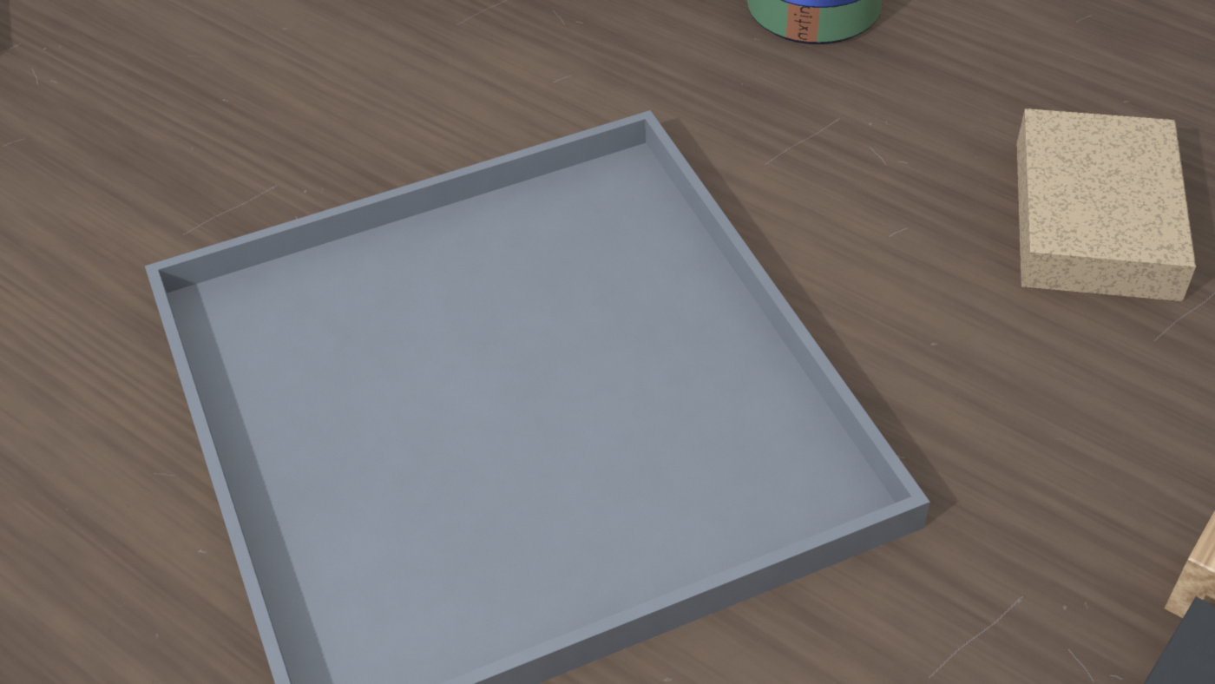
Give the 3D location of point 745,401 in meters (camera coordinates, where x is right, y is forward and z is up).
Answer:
(0.068, 0.716, -0.029)

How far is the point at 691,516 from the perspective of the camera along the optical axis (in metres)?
0.672

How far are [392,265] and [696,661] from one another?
284 mm

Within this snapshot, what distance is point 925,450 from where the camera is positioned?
69.6cm

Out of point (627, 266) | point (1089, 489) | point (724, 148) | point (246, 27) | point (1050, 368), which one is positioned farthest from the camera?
point (246, 27)

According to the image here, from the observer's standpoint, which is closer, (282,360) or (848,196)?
(282,360)

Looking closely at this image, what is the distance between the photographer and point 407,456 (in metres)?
0.701

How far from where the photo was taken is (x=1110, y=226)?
75.3 cm

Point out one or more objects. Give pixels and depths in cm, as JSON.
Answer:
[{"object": "box", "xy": [1103, 206], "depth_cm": 76.3}]

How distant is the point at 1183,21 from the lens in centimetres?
90.8

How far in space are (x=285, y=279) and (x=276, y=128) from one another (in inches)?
5.10

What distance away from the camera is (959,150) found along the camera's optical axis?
836mm

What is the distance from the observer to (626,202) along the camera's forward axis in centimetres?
81.2

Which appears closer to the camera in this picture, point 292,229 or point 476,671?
point 476,671

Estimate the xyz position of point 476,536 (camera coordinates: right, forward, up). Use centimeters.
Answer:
(-6.0, 66.9, -8.9)

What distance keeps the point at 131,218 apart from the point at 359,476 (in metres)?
0.238

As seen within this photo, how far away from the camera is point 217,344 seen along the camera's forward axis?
0.753 metres

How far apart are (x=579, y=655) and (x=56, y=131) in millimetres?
482
